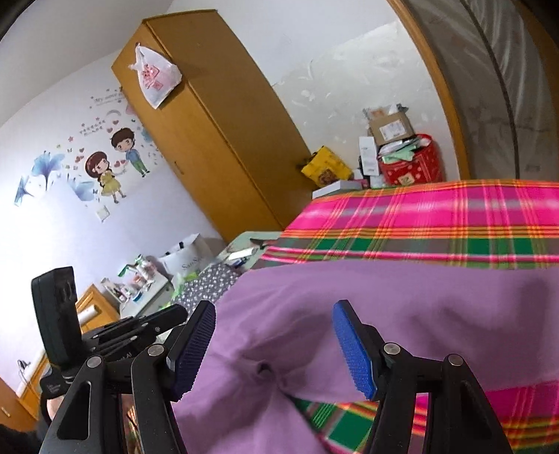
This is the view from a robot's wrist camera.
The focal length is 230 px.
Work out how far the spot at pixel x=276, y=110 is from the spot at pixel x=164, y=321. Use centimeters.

Somewhere around 144.3 centimeters.

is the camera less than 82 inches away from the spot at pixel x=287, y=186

Yes

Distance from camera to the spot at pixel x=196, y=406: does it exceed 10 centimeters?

Yes

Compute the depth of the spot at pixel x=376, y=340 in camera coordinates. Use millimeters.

Roughly 80 millimeters from the viewpoint.

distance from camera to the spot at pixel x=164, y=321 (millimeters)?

That's 194 millimeters.

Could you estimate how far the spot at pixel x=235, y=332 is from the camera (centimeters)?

Depth: 35.3 centimeters.

